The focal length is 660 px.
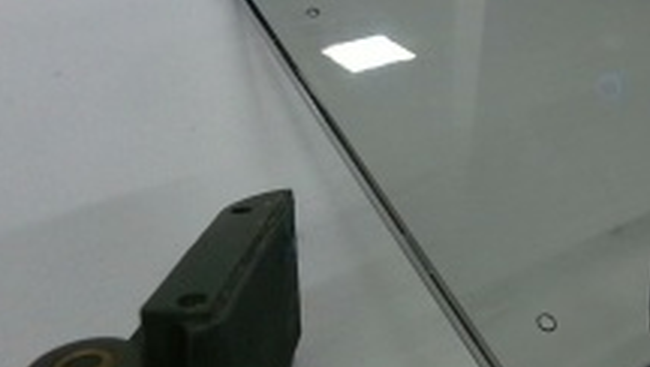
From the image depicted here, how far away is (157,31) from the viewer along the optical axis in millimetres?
155

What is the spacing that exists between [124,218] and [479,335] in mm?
75

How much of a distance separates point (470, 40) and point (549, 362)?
0.280ft

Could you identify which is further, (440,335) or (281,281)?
(440,335)

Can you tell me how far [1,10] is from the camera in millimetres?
150

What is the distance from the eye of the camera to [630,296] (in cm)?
14.4

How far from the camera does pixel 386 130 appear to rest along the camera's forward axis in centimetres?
15.4

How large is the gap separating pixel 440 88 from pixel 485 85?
13 mm

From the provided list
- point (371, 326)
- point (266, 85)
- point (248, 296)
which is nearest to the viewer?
point (248, 296)

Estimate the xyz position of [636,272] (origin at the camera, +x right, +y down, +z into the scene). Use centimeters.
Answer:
(7.5, 2.1, 14.8)

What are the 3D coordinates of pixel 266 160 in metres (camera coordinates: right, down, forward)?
(-0.012, -0.005, 0.145)

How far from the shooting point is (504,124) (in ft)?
0.53

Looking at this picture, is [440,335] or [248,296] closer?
[248,296]

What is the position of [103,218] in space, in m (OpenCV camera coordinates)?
(-0.042, 0.007, 0.134)

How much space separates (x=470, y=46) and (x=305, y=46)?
44 mm

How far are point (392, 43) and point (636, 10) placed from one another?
3.28 inches

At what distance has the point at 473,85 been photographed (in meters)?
0.16

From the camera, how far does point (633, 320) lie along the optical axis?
0.465 feet

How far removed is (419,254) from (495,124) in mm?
42

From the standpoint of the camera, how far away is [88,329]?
124 mm

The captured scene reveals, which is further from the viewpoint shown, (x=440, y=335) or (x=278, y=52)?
(x=278, y=52)

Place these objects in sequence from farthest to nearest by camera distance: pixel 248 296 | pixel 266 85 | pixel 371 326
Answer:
pixel 266 85 → pixel 371 326 → pixel 248 296

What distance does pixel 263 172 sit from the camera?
0.14 m
